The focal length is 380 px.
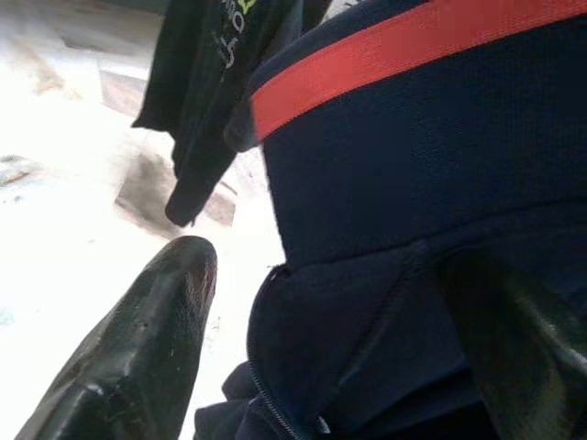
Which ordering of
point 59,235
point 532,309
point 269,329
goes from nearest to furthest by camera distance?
point 532,309
point 269,329
point 59,235

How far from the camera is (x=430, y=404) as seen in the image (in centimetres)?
11.7

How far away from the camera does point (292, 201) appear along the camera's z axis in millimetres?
106

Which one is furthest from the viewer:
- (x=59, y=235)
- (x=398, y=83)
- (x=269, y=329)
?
(x=59, y=235)

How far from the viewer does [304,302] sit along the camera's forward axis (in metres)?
0.105

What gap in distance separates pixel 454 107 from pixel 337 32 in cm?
3.4

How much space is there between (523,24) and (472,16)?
11 mm

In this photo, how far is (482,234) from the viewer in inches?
3.60

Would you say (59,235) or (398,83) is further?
(59,235)

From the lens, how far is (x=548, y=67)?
0.264 ft

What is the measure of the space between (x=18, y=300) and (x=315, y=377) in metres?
0.777

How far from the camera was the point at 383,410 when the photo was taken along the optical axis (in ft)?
0.411

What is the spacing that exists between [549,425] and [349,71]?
0.269 feet

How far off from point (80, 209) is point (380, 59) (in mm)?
925

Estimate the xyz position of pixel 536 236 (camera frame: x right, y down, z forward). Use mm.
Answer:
(59, 3, 90)

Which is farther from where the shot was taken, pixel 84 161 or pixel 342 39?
pixel 84 161

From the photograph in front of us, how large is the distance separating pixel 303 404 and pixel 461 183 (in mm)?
88

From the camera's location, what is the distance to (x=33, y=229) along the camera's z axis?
0.785 m

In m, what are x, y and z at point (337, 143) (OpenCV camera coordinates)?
(0.011, -0.021, 0.096)

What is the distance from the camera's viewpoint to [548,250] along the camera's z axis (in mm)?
92

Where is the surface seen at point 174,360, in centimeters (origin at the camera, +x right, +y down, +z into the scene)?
(-2.2, 2.5, 6.8)

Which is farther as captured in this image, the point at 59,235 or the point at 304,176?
the point at 59,235

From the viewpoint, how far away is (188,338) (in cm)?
7.6
